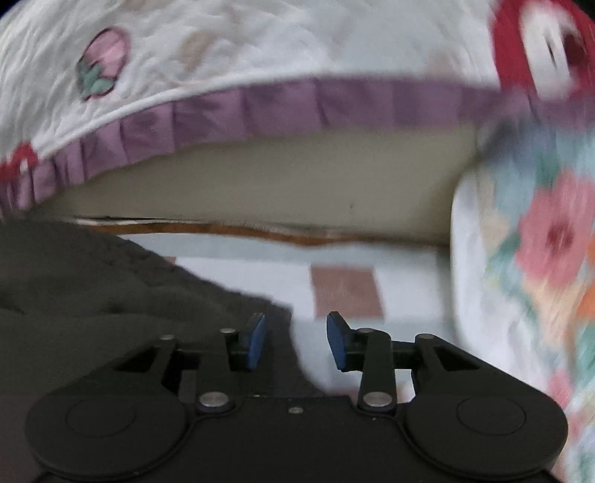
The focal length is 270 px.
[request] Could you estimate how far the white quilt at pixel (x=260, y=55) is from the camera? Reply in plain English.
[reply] 18 cm, roughly.
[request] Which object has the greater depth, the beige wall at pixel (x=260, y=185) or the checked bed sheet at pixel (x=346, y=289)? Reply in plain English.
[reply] It would be the beige wall.
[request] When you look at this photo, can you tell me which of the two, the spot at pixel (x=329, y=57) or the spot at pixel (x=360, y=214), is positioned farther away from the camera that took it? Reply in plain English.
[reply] Probably the spot at pixel (x=360, y=214).
